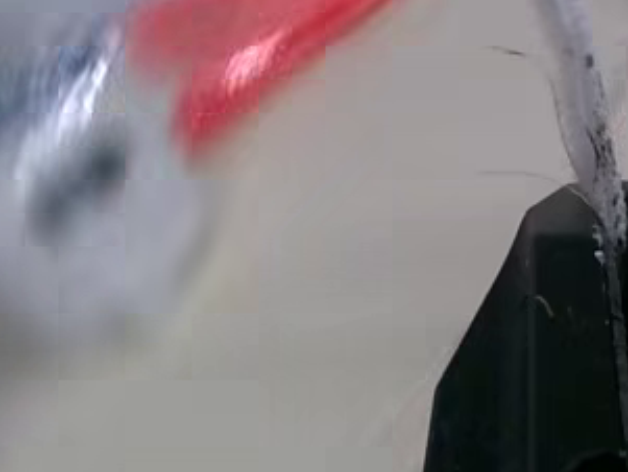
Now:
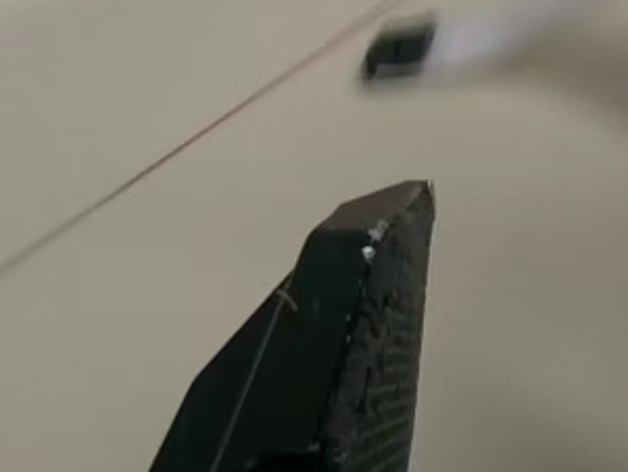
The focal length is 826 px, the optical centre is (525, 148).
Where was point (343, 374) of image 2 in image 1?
on the gripper
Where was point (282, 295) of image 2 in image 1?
on the gripper
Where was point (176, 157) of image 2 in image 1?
out of view
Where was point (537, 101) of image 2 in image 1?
out of view
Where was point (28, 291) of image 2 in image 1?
out of view
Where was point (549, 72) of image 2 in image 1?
out of view
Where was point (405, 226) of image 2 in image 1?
on the gripper
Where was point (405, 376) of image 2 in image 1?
on the gripper
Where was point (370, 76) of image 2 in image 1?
out of view
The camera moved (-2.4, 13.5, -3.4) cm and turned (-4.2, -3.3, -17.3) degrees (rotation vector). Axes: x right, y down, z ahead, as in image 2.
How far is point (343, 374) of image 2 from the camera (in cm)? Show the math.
In image 1: it moves with the camera, so can't triangulate
Depth by eye: about 6.3 cm
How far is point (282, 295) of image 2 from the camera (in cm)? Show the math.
In image 1: it moves with the camera, so can't triangulate
Depth by eye: about 7.0 cm
